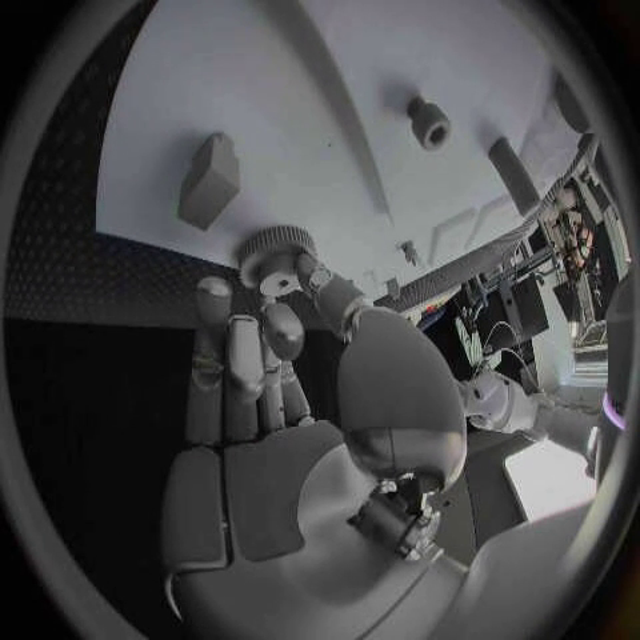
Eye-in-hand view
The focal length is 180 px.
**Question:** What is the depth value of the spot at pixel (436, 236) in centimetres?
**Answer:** Around 16.4 centimeters.

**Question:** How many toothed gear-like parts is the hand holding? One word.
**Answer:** One

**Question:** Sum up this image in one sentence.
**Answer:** A fisheye wrist-camera view of a grey robot hand gripping a ridged gear-like part over a pale work surface with a few other parts on it.

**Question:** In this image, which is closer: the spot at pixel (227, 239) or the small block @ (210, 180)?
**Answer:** It looks like the small block @ (210, 180) is nearer.

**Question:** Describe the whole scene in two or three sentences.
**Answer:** A jointed robot hand reaches up from the bottom of a round fisheye view and pinches a toothed round part at the edge of a pale surface. A block, a socket-head bolt-like part, a plain cylinder and a few small bits sit on that surface. To the right there's a cluttered background with wires and equipment, and dark floor shows on the left.

